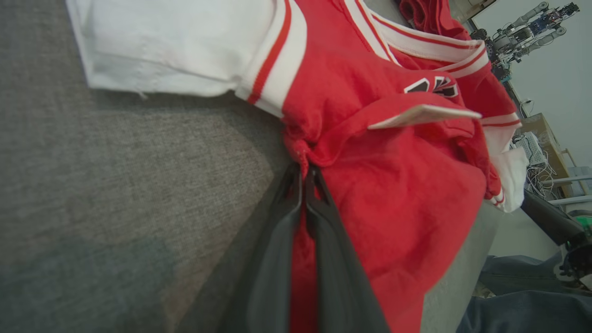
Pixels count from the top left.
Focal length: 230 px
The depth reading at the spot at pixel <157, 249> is 69 millimeters.
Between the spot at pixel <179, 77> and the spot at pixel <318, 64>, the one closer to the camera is the spot at pixel <179, 77>.
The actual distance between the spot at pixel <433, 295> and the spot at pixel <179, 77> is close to 206 millimeters.
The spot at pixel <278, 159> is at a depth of 104 millimeters.
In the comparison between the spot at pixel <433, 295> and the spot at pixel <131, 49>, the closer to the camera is the spot at pixel <131, 49>.
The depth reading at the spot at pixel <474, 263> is 226 millimeters.
